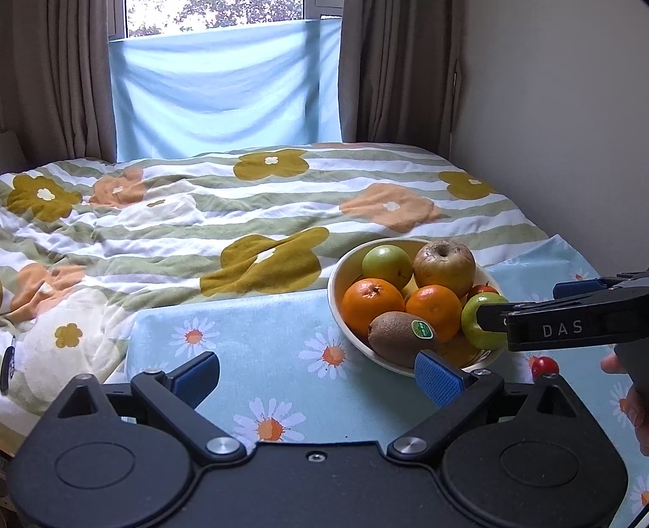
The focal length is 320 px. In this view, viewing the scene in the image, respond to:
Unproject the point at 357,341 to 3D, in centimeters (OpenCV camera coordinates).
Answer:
(2.9, 6.8, 27.2)

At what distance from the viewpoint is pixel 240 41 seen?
1.170 metres

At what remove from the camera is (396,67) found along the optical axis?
1261 millimetres

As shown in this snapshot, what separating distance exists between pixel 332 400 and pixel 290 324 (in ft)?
0.318

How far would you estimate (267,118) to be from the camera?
4.707 feet

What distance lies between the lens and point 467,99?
1.238 metres

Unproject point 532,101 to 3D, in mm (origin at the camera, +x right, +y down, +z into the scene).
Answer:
(775, -617, 877)

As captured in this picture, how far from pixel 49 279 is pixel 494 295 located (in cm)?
96.8

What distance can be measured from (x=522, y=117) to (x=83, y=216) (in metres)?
1.619

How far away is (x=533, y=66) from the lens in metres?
0.805

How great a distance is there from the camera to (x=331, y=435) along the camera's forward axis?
0.235 m

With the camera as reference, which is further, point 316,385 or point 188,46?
point 188,46

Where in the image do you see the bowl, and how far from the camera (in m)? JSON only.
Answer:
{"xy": [336, 280], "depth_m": 0.335}

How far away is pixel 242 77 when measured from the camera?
1.282m

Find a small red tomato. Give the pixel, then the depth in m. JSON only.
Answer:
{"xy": [544, 365], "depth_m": 0.259}

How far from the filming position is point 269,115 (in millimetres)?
1430

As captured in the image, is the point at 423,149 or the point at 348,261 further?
the point at 423,149

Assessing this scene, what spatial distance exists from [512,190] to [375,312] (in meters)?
1.151
